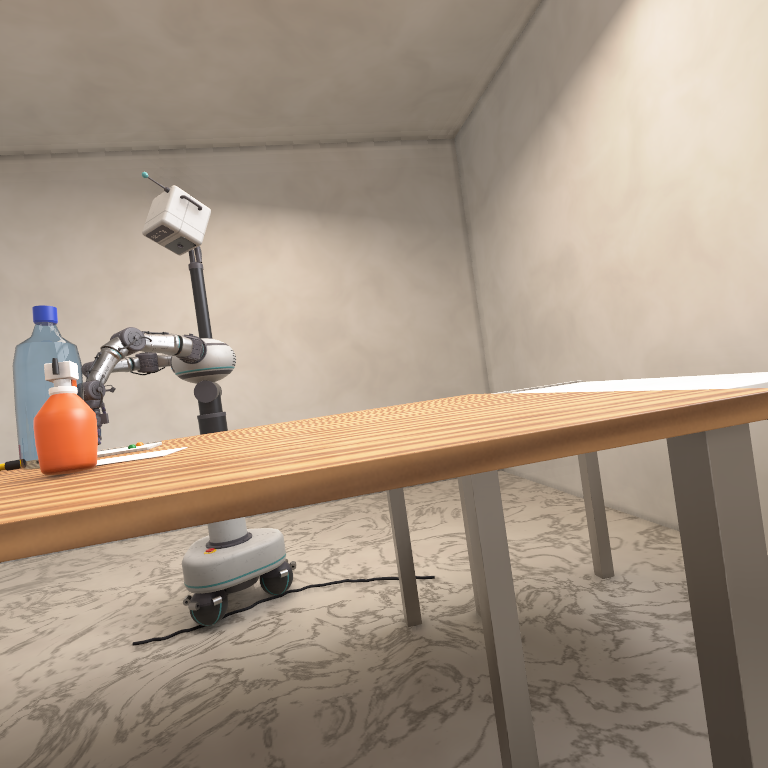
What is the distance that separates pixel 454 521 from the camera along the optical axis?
2.67 metres

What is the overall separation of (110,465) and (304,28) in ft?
8.38

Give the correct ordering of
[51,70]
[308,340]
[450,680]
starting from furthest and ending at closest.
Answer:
[308,340]
[51,70]
[450,680]

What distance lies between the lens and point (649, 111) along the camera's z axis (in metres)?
1.93

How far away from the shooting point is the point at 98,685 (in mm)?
1506

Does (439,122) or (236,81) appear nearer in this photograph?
(236,81)

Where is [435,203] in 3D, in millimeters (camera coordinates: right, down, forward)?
(410, -1436, 3790)

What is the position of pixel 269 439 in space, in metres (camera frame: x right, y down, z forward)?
(-0.227, 0.110, 0.945)

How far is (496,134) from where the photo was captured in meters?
3.16

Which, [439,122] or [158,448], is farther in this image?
[439,122]

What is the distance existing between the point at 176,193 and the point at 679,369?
214.4 cm

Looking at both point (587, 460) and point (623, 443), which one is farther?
point (587, 460)

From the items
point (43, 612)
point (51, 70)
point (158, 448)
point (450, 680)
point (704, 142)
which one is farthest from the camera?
point (51, 70)

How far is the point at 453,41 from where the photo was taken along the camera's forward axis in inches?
107.03

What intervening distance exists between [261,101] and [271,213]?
2.428 ft

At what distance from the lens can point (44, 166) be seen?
10.657 ft

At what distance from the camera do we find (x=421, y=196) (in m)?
3.77

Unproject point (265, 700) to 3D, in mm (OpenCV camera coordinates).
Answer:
(-326, 872, 1312)

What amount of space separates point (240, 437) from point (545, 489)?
2455 mm

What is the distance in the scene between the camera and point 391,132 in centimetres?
360.9

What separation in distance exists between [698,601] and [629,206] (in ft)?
6.28

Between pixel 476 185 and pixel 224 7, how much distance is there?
1967 mm

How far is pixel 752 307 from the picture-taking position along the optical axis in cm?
162.4
